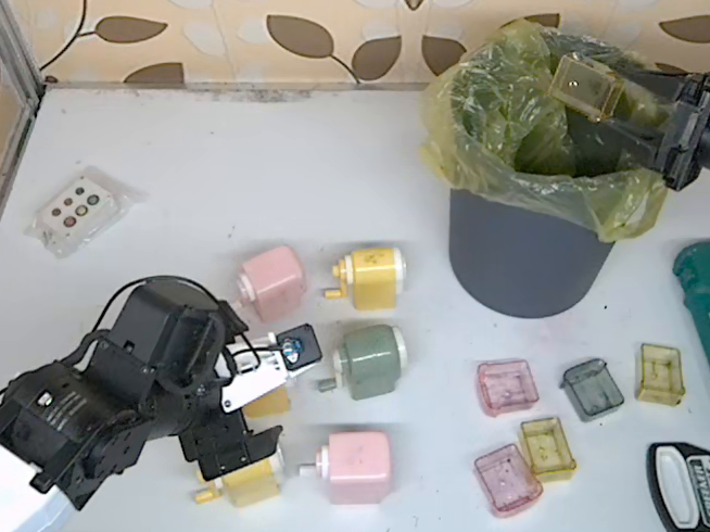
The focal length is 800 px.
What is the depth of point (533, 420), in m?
0.900
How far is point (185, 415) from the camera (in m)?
0.612
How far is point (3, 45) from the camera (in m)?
1.187
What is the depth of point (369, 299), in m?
0.989
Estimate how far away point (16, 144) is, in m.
1.218
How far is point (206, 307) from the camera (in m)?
0.580
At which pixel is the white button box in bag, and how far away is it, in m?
(85, 203), 1.051 m
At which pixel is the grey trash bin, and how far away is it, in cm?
(514, 261), 98.1 cm
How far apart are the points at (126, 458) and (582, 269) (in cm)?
63.9
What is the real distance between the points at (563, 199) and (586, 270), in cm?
25.9
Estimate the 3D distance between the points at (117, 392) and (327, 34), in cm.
73.6
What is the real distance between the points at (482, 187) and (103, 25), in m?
0.674
